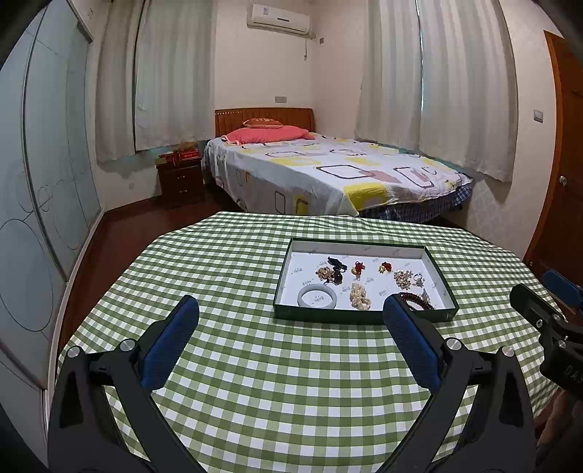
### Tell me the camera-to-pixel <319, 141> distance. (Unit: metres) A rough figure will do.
Approx. 2.1 metres.

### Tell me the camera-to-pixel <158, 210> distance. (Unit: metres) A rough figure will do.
Approx. 2.0 metres.

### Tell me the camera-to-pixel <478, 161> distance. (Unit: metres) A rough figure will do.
Approx. 1.2 metres.

